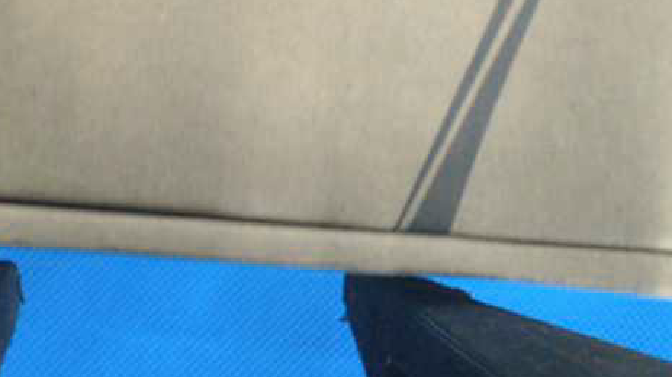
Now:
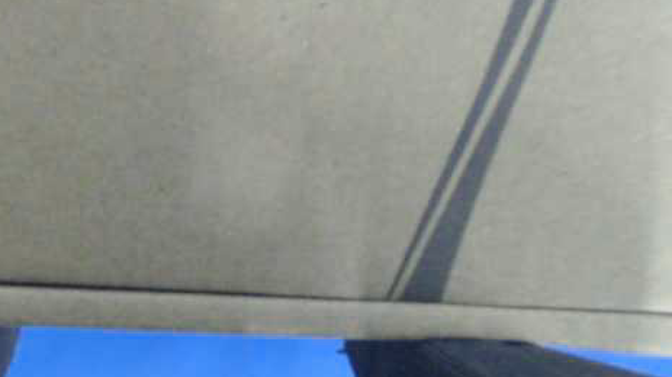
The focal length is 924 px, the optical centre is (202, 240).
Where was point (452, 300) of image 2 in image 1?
moved
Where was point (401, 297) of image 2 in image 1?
moved
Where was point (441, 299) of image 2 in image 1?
moved
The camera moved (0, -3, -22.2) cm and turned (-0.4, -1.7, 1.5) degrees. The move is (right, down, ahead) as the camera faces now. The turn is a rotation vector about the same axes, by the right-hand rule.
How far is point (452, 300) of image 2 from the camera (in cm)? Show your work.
In image 1: it moved, so can't triangulate
Depth ≈ 11.3 cm
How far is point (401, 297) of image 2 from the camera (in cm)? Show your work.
In image 1: it moved, so can't triangulate
Depth ≈ 11.3 cm
